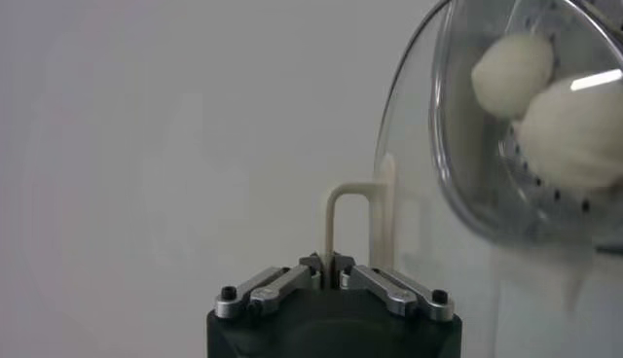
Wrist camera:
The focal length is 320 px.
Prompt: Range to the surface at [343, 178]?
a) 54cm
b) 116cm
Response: a

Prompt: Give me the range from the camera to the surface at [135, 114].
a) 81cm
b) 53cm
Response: b

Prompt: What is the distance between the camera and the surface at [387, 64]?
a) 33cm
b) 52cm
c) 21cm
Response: b

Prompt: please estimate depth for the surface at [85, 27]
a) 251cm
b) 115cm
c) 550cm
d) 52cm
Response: d

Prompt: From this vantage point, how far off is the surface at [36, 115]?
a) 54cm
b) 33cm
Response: a

